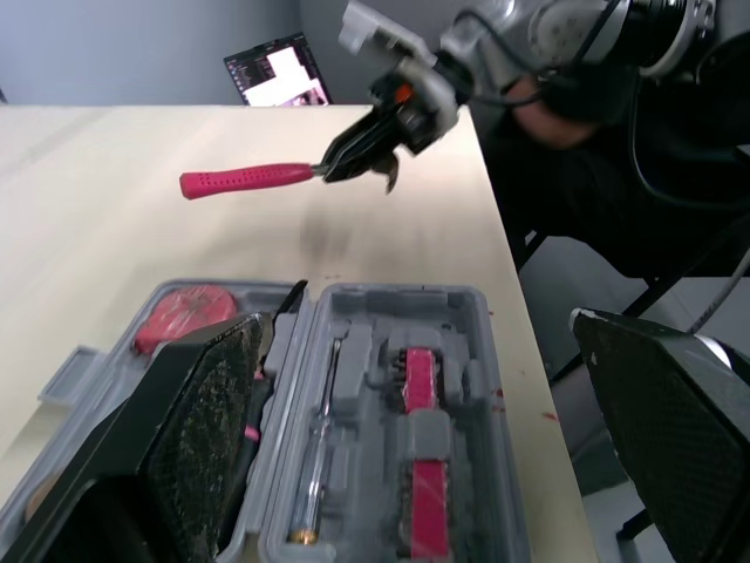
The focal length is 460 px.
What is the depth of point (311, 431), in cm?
25.0
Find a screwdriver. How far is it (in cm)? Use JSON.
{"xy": [316, 460], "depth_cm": 23.8}
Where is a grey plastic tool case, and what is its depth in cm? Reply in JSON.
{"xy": [379, 319], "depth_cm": 32.4}
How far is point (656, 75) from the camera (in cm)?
32.6
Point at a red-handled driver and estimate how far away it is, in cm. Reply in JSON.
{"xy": [196, 184], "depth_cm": 35.6}
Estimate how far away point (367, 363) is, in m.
0.286
